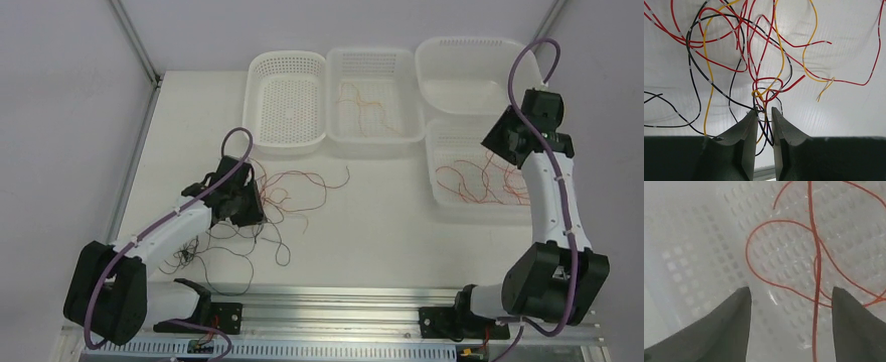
Say the depth of point (827, 316). [cm]
Answer:
33.7 centimetres
What depth does the camera see point (861, 183) at, in cm?
Answer:
31.0 centimetres
What depth would a depth sensor at the camera report for point (702, 339), in cm?
Answer:
9.0 centimetres
Tell me how far into the scene point (827, 190) sits, measured from the camera. [cm]
Answer:
32.1 centimetres
does point (668, 248) sit further than 13 centimetres away from the lens
Answer yes or no.
Answer:
yes
How far are point (868, 237) and point (861, 183) from each other, in cm?
Answer:
5.1 centimetres
Next, the distance between point (827, 316) and point (702, 339). [cm]
Answer:
26.1 centimetres
